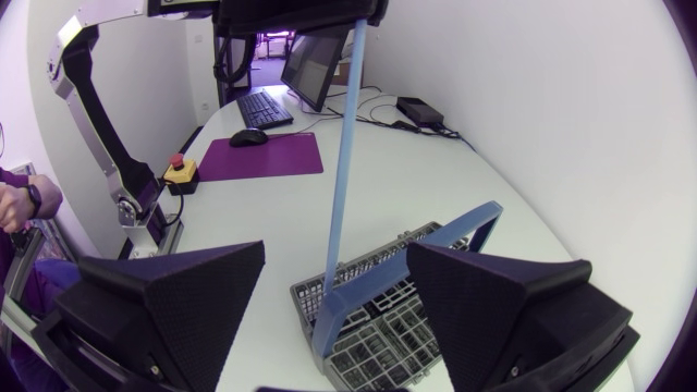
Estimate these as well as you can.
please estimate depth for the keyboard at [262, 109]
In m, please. About 0.954 m
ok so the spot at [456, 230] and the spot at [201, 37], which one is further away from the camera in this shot The spot at [201, 37]
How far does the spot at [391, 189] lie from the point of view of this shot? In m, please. About 0.587 m
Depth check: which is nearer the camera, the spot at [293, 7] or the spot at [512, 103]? The spot at [293, 7]
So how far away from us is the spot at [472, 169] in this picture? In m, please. About 0.695 m
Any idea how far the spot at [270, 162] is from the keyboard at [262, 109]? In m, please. About 0.407 m
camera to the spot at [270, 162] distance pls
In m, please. About 0.656 m
